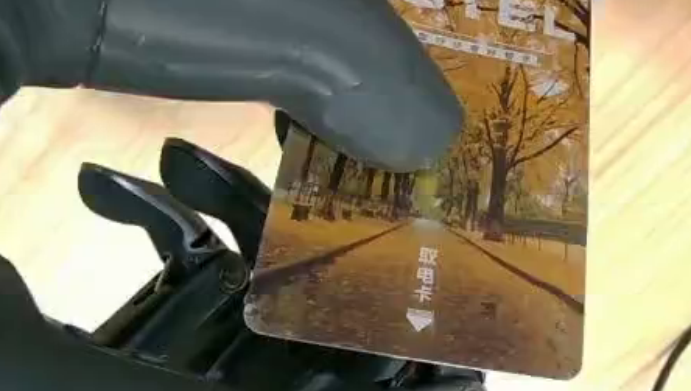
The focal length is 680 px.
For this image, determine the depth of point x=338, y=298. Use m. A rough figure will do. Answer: 0.11
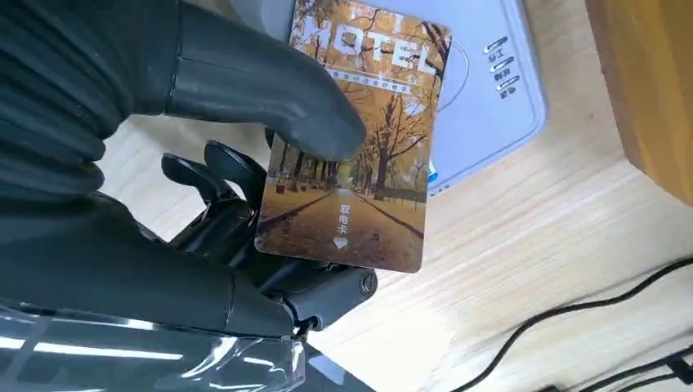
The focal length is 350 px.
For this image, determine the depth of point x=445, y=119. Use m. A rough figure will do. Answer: 0.16
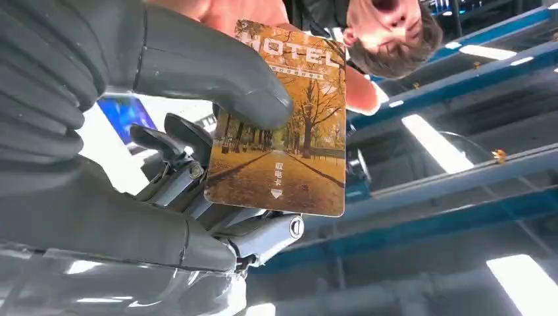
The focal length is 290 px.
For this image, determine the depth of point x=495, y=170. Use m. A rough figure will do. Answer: 2.14
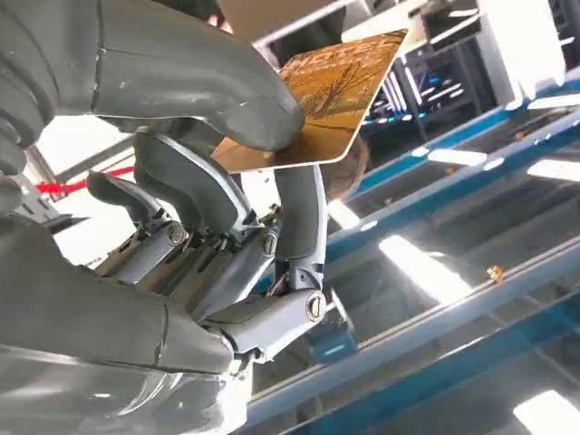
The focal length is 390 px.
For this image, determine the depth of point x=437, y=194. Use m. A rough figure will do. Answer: 3.74
